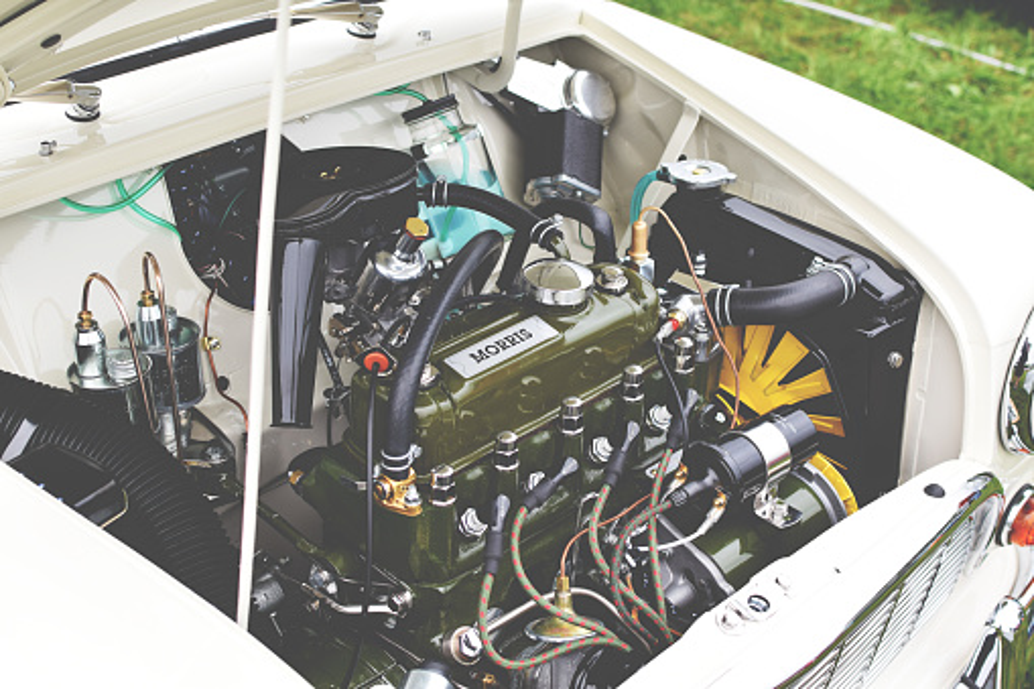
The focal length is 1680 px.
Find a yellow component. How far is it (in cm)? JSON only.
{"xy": [781, 393], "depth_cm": 163.1}
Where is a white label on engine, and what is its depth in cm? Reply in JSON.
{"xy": [500, 346], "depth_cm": 142.6}
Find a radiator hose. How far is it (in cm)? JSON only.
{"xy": [425, 342], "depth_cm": 133.5}
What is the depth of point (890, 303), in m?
1.520
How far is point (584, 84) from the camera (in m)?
1.777
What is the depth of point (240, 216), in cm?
153.7
